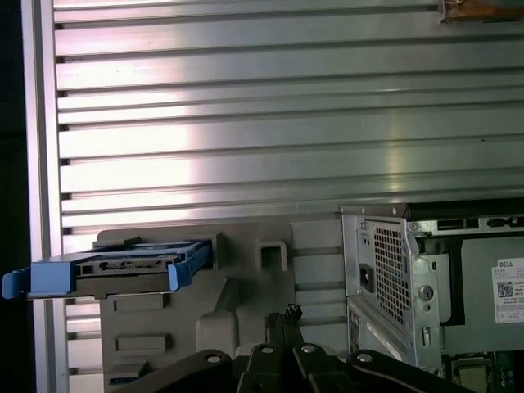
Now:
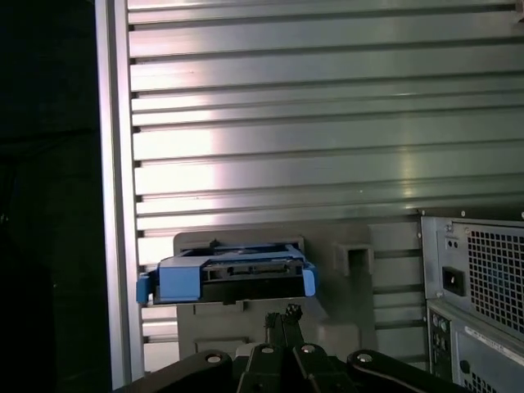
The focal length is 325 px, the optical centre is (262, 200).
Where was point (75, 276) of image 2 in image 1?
hidden
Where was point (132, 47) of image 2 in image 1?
[58, 46]
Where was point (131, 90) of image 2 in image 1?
[57, 88]
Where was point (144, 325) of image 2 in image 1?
[69, 322]
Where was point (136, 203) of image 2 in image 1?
[62, 201]
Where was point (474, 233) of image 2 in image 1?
[377, 230]
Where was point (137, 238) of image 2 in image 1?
[63, 235]
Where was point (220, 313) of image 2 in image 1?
[141, 309]
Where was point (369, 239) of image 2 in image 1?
[291, 236]
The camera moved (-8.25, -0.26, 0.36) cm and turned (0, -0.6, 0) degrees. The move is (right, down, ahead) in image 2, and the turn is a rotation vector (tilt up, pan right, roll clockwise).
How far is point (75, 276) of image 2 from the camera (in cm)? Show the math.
Same point in image 1: hidden, so can't triangulate
Depth by eye ≈ 117.1 cm
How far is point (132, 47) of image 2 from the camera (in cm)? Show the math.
Same point in image 1: (58, 46)
Lens distortion: small
With the camera's turn undone = (58, 46) rotated by (0, 0.6, 0) degrees = (63, 47)
Shift in x = 63 - 132 = -69 px
Pixels from centre = 63 - 262 = -199 px
Depth = (focal length * move right - pixels from centre * move ahead) / shift = (325 * (-8.25) - (-199) * 0.36) / (-69) = (-2681.25 - (-71.64)) / (-69) = -2609.61 / (-69) = 37.8 cm
